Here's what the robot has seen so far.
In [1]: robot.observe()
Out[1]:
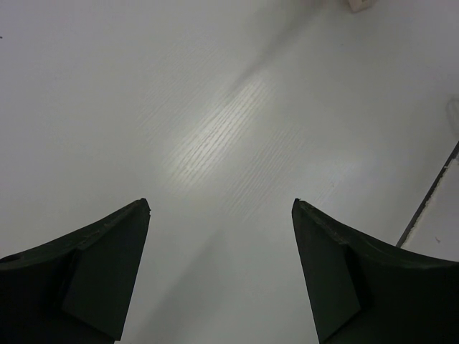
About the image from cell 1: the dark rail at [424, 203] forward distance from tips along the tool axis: 14.2cm
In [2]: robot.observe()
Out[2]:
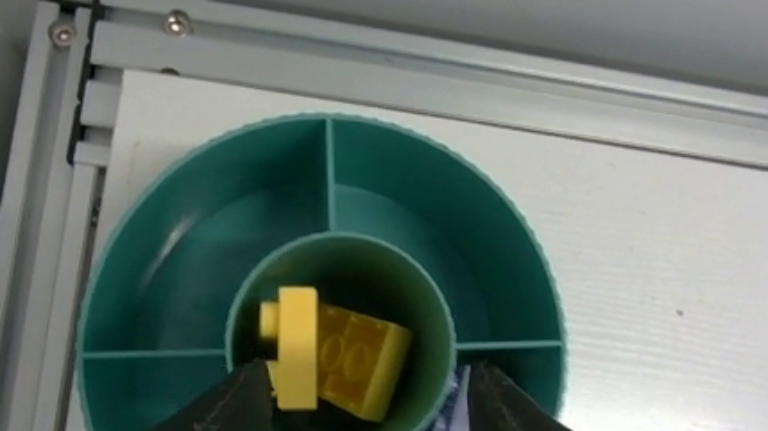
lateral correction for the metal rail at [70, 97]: Left
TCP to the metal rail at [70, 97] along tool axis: 20.6cm
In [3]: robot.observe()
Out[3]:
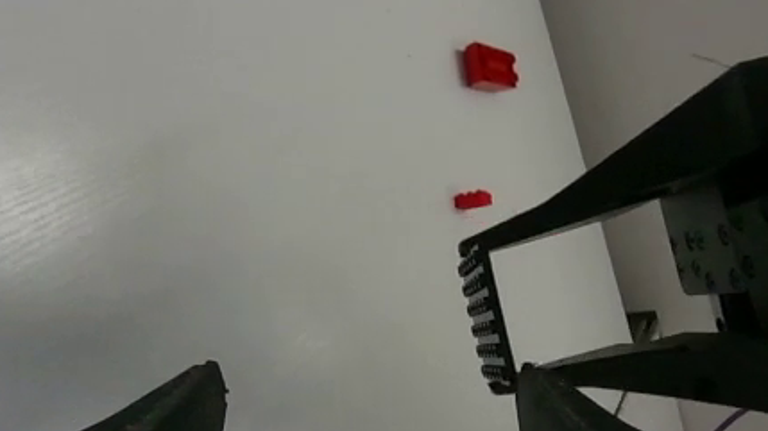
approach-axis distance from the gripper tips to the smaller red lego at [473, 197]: 31.7cm
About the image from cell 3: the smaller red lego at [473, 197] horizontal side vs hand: Right
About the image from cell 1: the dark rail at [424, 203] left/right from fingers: 28.8cm to the right
